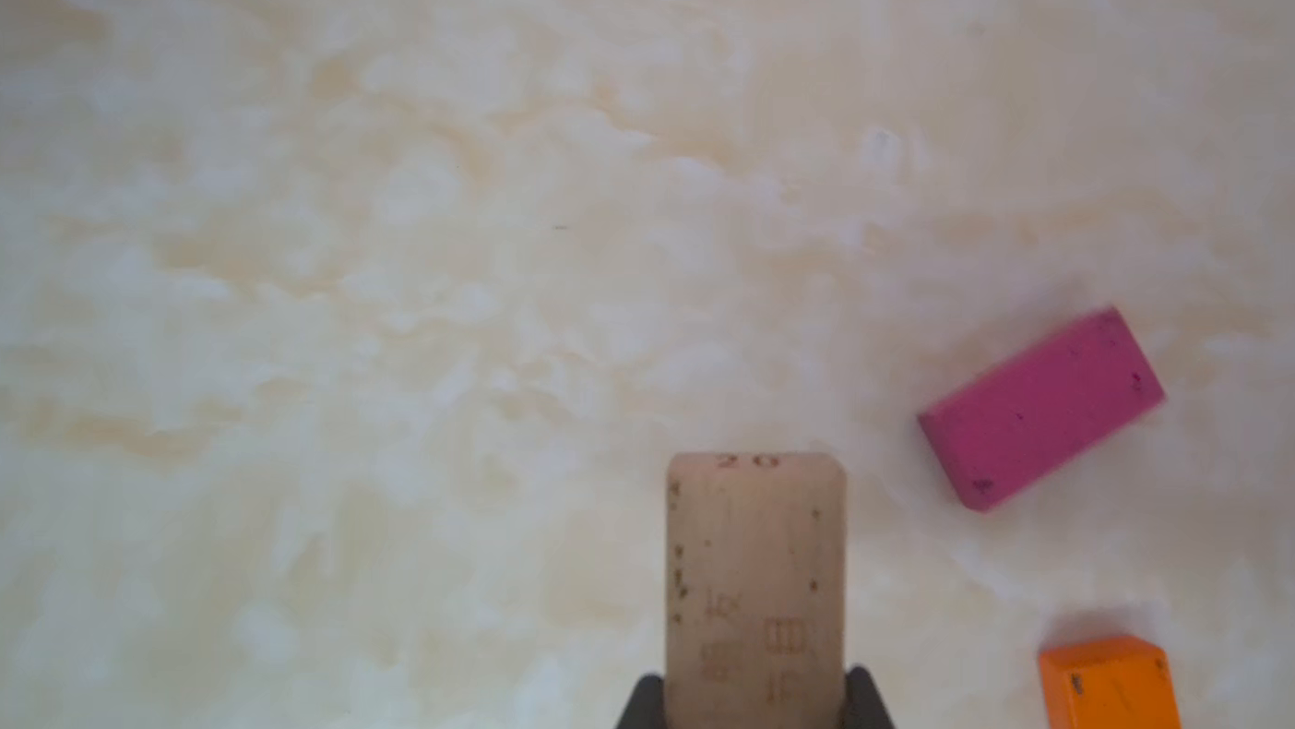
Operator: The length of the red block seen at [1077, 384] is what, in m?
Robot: 0.063 m
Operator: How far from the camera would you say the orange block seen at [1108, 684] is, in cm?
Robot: 16.3 cm
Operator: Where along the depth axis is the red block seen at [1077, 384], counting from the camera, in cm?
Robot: 17.1 cm
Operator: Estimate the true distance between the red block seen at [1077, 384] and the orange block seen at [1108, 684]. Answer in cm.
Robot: 7.3 cm
